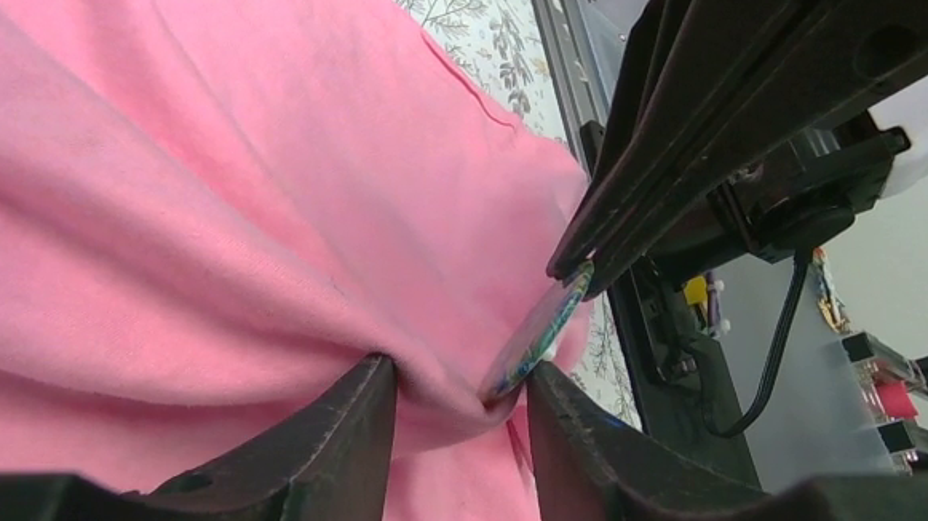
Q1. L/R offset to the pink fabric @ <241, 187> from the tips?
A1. left 0.073 m

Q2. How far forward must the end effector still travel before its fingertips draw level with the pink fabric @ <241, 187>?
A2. approximately 0.077 m

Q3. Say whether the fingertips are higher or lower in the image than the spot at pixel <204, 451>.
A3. higher

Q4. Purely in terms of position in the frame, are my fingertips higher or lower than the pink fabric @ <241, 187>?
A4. lower

